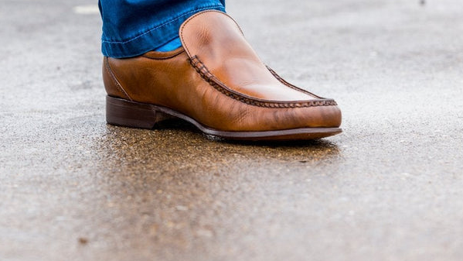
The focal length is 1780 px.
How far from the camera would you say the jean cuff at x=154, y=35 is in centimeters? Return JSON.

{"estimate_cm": 195}

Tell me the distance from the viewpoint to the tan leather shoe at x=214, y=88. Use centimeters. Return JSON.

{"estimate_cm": 190}

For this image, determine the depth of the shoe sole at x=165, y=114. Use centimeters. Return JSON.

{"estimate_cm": 196}

